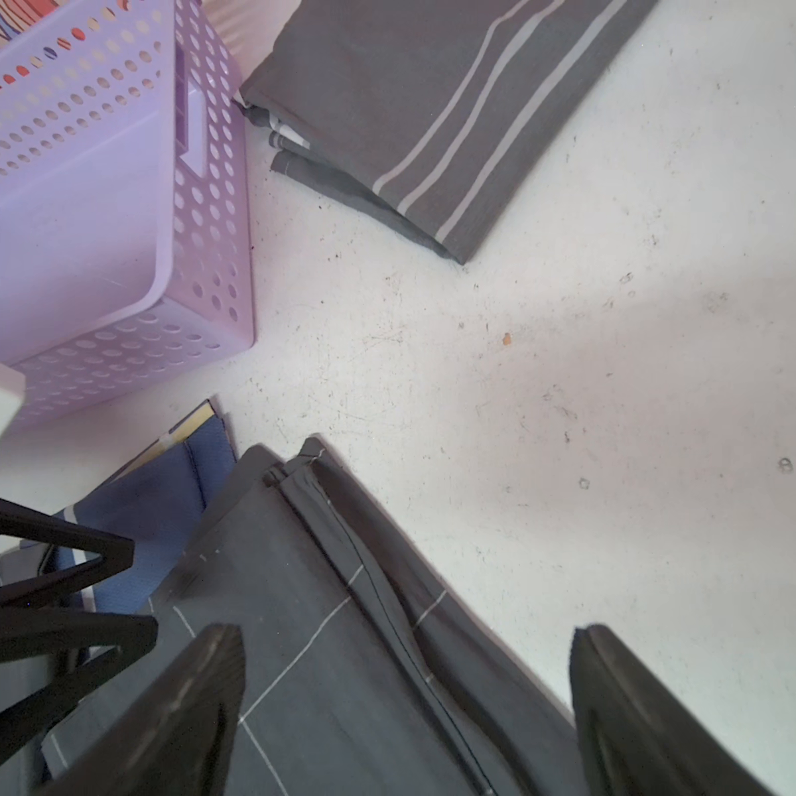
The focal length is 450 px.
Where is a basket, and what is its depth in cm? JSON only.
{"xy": [44, 227], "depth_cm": 40.1}
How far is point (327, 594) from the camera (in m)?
0.233
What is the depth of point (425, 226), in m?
0.255
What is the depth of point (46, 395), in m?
0.297
